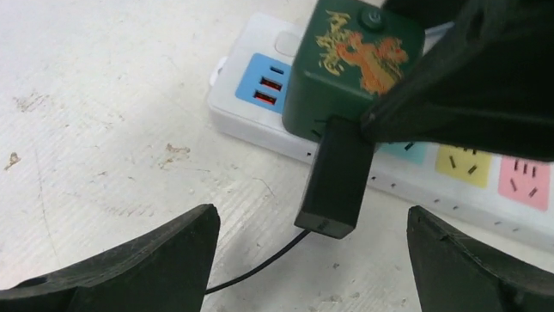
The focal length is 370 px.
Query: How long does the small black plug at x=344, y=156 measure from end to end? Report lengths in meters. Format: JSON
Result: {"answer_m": 0.053}
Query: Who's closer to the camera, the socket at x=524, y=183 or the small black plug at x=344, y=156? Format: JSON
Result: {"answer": "small black plug"}
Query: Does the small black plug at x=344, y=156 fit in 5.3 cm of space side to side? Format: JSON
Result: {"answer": true}
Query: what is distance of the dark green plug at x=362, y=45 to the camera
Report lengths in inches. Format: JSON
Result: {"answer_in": 6.7}
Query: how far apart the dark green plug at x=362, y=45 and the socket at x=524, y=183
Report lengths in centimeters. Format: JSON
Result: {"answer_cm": 13.9}
